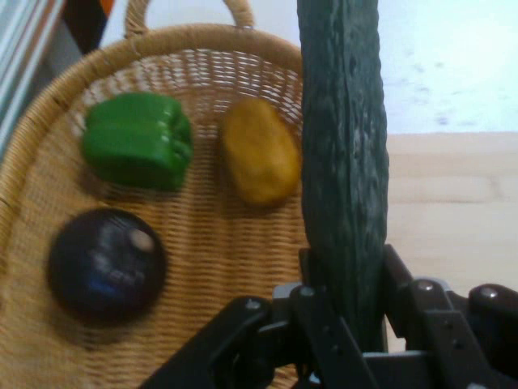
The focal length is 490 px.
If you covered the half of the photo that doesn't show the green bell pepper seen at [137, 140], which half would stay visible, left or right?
left
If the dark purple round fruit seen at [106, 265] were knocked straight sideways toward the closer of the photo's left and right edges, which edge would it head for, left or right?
left
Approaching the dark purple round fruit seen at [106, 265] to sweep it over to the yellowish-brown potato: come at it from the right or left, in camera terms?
left
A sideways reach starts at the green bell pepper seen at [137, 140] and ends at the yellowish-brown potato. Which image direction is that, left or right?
right
